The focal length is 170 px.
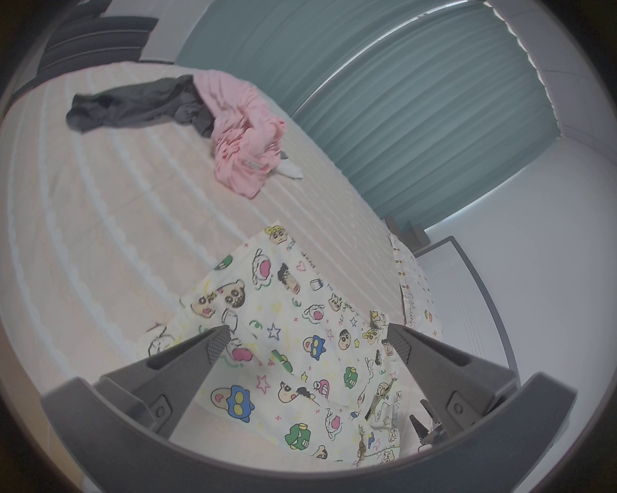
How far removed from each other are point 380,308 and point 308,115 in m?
1.462

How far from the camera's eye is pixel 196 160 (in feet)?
0.933

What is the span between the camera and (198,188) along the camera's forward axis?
0.863ft

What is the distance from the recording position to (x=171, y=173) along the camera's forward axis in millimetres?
231

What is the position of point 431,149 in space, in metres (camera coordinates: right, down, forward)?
(1.034, -0.816, 1.073)

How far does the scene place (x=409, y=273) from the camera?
33.36 inches

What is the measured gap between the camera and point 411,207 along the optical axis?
145.9 cm

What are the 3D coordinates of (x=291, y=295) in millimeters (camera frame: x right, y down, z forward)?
(-30, 90, 298)

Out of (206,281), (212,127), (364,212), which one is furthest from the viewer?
(364,212)

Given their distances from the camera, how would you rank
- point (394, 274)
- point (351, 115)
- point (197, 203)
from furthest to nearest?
point (351, 115) → point (394, 274) → point (197, 203)

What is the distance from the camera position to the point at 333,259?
463mm

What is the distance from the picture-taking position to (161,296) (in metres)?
0.155

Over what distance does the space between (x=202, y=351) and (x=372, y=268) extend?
2.173 feet

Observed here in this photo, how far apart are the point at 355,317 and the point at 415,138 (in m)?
1.472

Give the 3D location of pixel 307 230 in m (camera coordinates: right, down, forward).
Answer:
(-0.001, -0.042, 0.444)

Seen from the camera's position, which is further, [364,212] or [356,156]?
[356,156]

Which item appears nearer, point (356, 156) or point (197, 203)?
point (197, 203)

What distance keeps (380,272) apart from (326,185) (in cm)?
45.4

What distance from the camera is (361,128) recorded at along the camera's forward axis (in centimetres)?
114.2

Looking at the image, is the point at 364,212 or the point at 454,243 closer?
the point at 364,212

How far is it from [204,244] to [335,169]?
3.291 feet

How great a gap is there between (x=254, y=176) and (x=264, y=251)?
0.561ft

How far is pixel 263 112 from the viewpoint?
0.314 metres
